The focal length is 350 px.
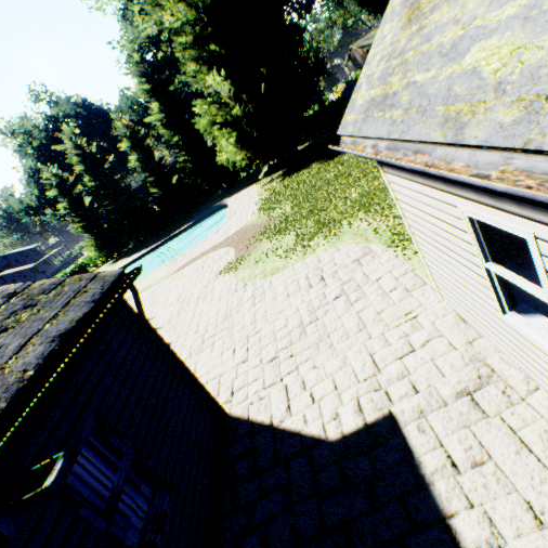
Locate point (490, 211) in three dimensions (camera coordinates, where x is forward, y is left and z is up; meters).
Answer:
(3.09, -1.94, 0.56)

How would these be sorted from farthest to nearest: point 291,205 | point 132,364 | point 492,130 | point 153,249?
point 153,249 → point 291,205 → point 132,364 → point 492,130

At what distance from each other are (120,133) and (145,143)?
2585 mm

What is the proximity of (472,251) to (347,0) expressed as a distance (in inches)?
2584

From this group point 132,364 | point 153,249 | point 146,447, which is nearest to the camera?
point 146,447

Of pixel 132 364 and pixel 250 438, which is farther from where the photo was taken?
pixel 250 438

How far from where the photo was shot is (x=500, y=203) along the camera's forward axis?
2850mm

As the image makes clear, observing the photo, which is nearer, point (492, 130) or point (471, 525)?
point (492, 130)

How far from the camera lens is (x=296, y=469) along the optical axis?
17.1ft

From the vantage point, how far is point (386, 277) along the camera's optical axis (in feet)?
26.0

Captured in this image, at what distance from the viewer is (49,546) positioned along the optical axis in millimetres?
3148

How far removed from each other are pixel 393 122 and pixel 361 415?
4.13 m

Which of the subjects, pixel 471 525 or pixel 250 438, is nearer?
pixel 471 525

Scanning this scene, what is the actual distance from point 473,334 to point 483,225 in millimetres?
2406

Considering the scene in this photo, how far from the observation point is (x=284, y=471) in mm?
5302

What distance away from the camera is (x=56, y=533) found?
3254 millimetres

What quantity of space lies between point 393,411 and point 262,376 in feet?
10.0

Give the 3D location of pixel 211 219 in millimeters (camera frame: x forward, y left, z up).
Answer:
(31583, 5727, 5074)

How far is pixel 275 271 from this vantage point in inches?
463

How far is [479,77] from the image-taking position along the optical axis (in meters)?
2.42

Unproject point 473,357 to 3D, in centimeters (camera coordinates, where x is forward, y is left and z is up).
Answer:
(511, -290, -121)

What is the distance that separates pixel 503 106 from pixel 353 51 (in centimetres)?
7875

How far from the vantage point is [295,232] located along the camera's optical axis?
13991mm
